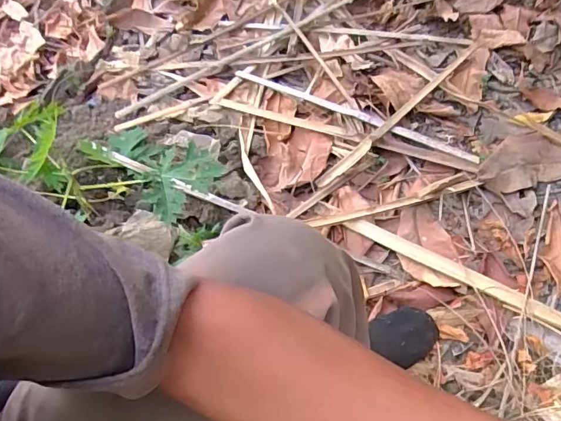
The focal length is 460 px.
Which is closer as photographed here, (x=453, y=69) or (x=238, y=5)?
(x=453, y=69)

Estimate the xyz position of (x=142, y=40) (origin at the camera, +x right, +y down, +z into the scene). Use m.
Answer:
(-0.359, -0.449, 1.266)

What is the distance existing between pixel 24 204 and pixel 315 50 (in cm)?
99.7

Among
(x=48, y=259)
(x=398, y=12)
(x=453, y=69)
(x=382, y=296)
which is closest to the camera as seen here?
(x=48, y=259)

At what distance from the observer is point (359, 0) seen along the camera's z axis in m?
1.287

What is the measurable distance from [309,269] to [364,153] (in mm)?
655

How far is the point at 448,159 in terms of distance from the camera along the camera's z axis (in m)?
0.952

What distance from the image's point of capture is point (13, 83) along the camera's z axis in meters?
1.608

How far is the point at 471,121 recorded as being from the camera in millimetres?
1026

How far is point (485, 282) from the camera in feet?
2.513

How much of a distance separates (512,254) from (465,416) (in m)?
0.647

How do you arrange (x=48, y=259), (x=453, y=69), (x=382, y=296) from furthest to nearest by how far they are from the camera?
(x=453, y=69) → (x=382, y=296) → (x=48, y=259)

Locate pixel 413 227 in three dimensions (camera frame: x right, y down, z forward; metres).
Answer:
(0.255, 0.031, 0.861)

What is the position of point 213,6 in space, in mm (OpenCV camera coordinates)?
(-175, -549, 1276)

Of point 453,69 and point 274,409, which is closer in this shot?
point 274,409

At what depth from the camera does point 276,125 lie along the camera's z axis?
3.386ft

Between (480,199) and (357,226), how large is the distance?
26.2 centimetres

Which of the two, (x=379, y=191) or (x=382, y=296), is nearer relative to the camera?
(x=382, y=296)

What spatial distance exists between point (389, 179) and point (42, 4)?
1544mm

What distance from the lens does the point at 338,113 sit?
1044mm

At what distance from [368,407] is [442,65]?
1.071m

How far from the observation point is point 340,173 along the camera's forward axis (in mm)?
911

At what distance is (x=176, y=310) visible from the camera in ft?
0.846
